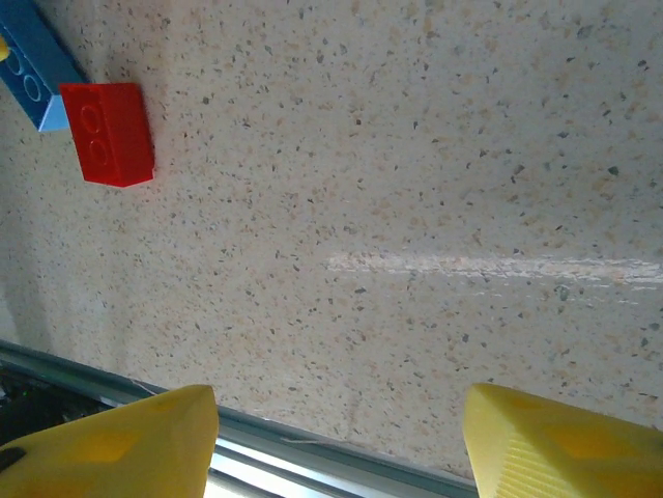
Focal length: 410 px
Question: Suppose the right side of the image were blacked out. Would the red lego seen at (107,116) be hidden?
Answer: no

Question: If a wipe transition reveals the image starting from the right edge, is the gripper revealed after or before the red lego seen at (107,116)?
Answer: before

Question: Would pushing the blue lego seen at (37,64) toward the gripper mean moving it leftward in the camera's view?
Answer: no

